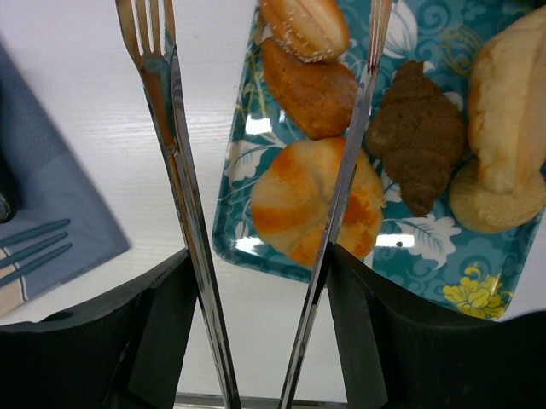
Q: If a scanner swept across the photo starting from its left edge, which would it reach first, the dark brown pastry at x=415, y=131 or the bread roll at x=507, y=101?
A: the dark brown pastry
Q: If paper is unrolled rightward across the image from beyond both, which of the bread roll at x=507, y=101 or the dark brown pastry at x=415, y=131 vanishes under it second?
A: the bread roll
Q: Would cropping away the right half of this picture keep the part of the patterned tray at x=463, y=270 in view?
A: no
